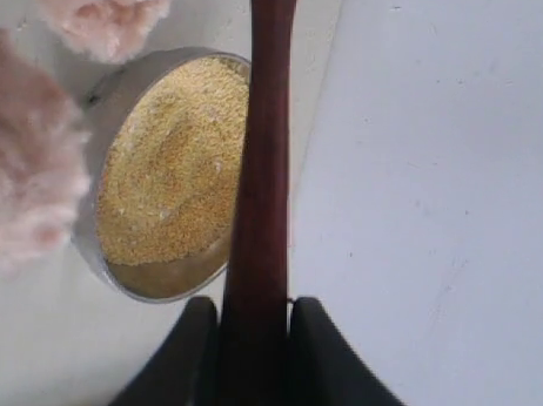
1. Please report how much more distance separates the camera from pixel (302, 41) than from the metal bowl at (94, 252). Answer in inches.
Roughly 7.6 inches.
2. Who's farther from the camera here, pixel (537, 231) or the wooden spoon at (261, 164)?
Pixel (537, 231).
3. camera to pixel (158, 101) distance pls
Answer in inches.
Roughly 11.5 inches.
4. Judging by depth only, is pixel (47, 346) nearer to the viewer than pixel (261, 291)? Reply YES or NO.
NO.
5. At what distance from the camera does pixel (289, 14) appear? Answer in inches.
Roughly 4.6 inches.
6. Give the 3D distance separating the metal bowl at (94, 252) and the wooden spoon at (261, 164). Answer in inches.
Roughly 6.7 inches.
